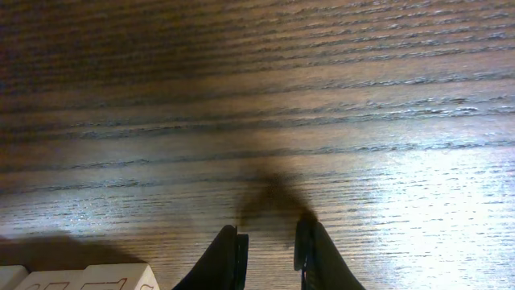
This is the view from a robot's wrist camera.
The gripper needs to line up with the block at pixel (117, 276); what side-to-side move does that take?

Roughly 5.7cm left for the block at pixel (117, 276).

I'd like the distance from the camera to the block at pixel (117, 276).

Maybe 10.7cm.

